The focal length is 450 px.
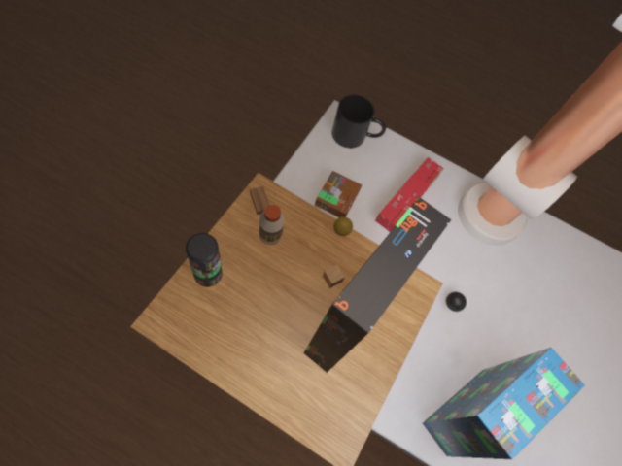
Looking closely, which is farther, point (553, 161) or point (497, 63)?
point (497, 63)

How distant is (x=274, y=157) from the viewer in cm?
176.6

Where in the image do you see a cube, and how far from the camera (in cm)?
[333,276], 85.2 cm

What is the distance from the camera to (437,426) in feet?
2.396

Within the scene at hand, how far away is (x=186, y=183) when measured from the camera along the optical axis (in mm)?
1666

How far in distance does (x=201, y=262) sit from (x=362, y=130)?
0.469m

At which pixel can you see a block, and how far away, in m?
(259, 199), 0.919 m

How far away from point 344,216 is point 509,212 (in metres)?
0.327

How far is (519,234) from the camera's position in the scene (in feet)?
3.097

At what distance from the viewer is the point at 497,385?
661 millimetres

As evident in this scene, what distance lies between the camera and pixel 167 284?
83.4 centimetres

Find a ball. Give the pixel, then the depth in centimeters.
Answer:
(456,301), 85.3 centimeters

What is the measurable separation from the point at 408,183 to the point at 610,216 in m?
1.362

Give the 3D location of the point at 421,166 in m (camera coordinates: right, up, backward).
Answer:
(0.242, 0.146, -0.982)

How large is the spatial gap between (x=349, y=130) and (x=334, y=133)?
52 millimetres

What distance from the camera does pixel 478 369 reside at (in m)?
0.840

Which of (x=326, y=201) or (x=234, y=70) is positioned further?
(x=234, y=70)

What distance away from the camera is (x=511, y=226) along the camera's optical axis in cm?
94.5

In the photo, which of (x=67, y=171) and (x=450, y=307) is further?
(x=67, y=171)

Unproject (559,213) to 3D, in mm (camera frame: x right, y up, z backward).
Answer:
(1013, 81, -1825)
